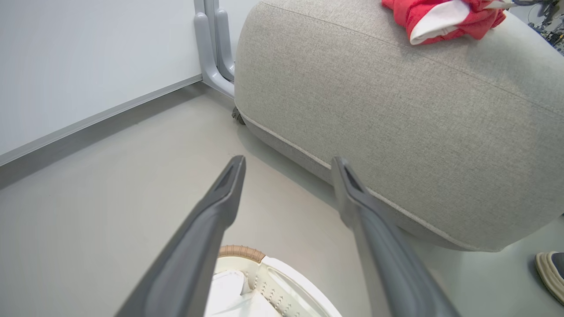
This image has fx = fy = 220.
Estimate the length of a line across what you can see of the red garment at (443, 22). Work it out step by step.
True span: about 12.5 cm
Edge pixels: (396, 22), (501, 22)
Span in the image = 501 - 396 = 105 px
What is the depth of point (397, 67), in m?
0.264
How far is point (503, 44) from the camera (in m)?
0.248
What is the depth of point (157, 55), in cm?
50.2
